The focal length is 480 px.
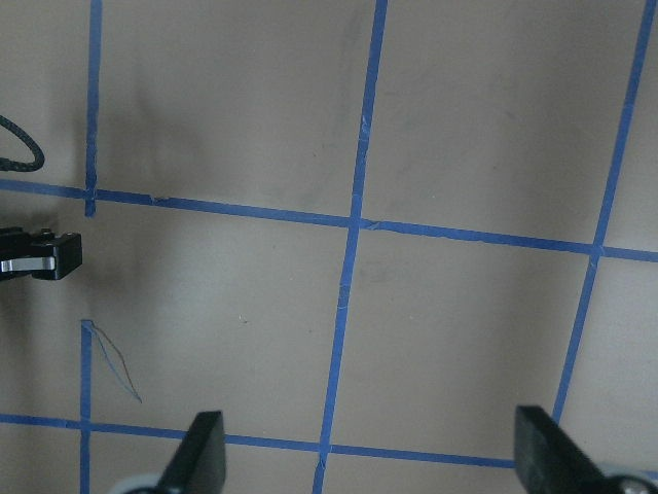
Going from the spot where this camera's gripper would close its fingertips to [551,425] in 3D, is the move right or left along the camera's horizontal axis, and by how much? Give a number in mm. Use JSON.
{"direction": "right", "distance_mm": 48}

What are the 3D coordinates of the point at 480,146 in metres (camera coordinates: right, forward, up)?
(0.138, 0.441, 0.092)

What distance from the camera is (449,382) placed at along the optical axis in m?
0.49

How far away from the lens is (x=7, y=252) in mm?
350

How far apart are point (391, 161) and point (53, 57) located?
310 mm

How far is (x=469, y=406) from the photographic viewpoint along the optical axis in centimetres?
49.5

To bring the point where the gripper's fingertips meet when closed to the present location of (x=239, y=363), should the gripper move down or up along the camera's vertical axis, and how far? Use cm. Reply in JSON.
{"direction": "down", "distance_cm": 5.9}

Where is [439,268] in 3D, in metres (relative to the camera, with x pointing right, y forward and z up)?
(0.105, 0.464, -0.020)

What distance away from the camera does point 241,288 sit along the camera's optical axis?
0.46 m

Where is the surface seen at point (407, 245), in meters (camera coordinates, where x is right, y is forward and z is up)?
(0.073, 0.458, 0.002)

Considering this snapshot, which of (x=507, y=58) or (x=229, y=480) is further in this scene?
(x=229, y=480)

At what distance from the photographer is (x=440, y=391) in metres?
0.49

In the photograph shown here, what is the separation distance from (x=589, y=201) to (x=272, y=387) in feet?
1.18

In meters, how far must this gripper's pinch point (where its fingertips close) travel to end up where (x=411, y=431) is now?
0.37

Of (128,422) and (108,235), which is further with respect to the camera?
(128,422)

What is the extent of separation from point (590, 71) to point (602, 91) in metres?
0.02

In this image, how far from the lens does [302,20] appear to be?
414mm

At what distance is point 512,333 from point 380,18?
0.33m

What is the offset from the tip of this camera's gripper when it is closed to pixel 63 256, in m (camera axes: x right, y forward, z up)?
(-0.217, 0.206, 0.050)

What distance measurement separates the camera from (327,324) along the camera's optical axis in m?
0.47

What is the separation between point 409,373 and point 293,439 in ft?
0.46

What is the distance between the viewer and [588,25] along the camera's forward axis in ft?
1.38

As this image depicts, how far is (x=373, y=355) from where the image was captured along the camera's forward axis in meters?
0.48

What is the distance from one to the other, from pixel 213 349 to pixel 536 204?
343mm
